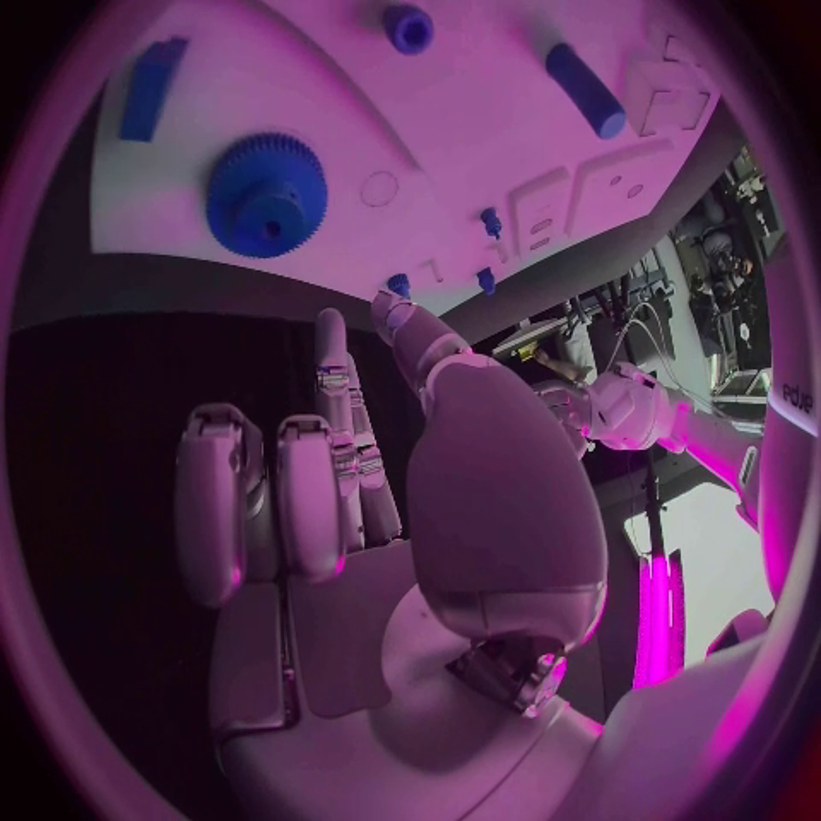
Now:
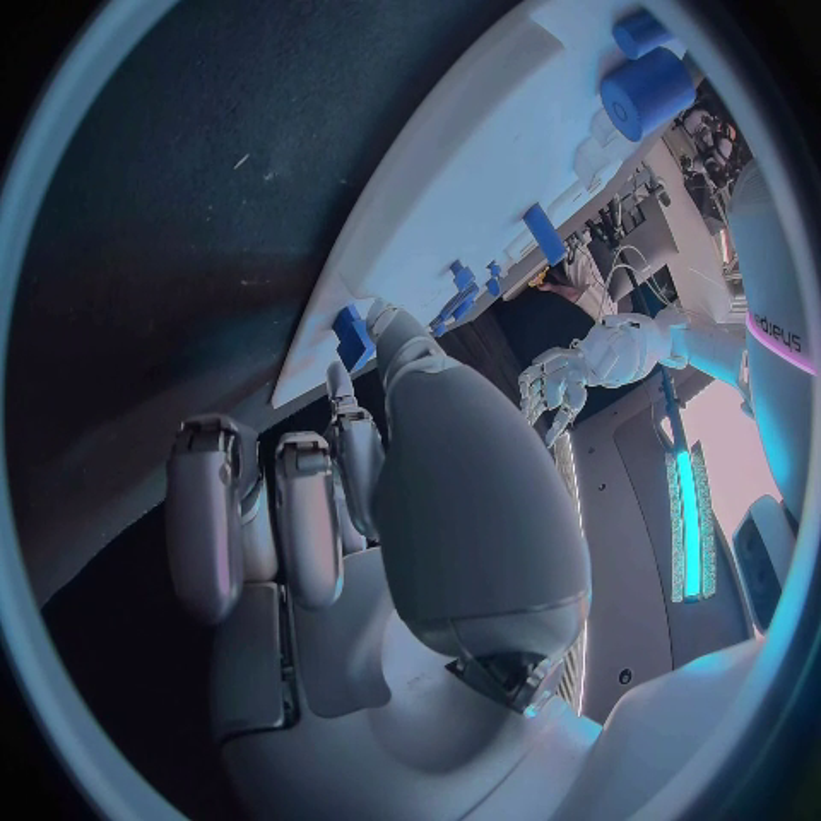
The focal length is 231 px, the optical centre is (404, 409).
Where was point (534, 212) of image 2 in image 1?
[567, 53]
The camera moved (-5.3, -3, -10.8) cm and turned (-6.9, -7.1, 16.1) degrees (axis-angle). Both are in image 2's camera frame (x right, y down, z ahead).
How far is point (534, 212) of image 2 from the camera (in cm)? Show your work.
In image 1: (567, 53)
Lens distortion: too large to triangulate
Depth by eye ≈ 12.0 cm
